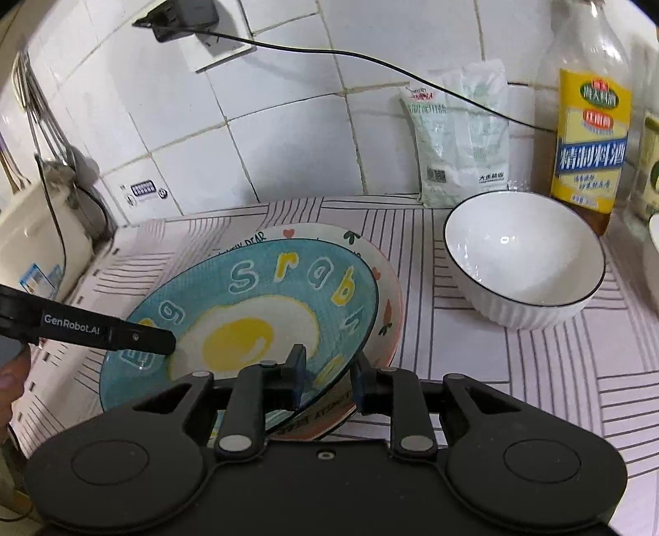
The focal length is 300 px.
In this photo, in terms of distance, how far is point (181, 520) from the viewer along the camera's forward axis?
0.112 feet

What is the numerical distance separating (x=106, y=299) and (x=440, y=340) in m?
0.430

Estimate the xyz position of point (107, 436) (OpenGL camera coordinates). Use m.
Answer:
(-0.049, -0.034, -0.049)

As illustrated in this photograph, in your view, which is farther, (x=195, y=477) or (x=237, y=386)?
(x=237, y=386)

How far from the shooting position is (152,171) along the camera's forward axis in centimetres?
40.5

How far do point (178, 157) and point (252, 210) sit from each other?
0.140 m

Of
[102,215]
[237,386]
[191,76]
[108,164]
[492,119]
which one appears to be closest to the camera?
[237,386]

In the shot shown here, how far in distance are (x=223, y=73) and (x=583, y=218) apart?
16.60 inches

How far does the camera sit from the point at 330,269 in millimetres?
208

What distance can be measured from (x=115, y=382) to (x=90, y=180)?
502 mm

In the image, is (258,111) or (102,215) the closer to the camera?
(258,111)

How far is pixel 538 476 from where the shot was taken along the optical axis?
0.038 m

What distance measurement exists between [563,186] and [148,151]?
0.536 meters

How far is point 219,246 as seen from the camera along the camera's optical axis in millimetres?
364

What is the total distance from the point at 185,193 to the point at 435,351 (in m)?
0.416

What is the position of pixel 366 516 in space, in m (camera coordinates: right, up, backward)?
(0.007, -0.038, -0.039)

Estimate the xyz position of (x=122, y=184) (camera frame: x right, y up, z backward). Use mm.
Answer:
(-360, 175, -434)

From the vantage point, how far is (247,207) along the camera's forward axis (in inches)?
15.96

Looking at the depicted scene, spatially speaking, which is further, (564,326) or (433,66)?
(433,66)

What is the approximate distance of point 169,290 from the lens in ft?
0.745

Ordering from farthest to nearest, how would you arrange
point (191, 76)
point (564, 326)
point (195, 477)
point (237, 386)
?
point (191, 76)
point (564, 326)
point (237, 386)
point (195, 477)

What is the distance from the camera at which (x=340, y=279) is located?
0.648ft

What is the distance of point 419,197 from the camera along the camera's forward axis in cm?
33.7
